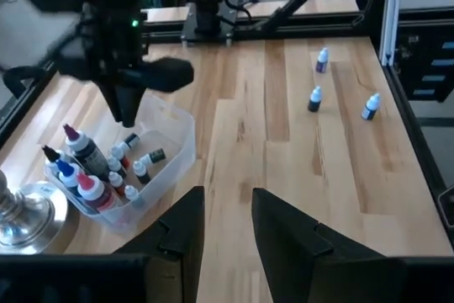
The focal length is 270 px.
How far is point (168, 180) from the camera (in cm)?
42.6
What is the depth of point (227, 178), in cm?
43.3
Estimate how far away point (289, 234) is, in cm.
7.1
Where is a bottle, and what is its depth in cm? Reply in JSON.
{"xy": [91, 159], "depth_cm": 39.2}
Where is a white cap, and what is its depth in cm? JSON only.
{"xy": [317, 92], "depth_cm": 47.0}
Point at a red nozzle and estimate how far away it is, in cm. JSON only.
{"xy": [72, 135], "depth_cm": 36.7}
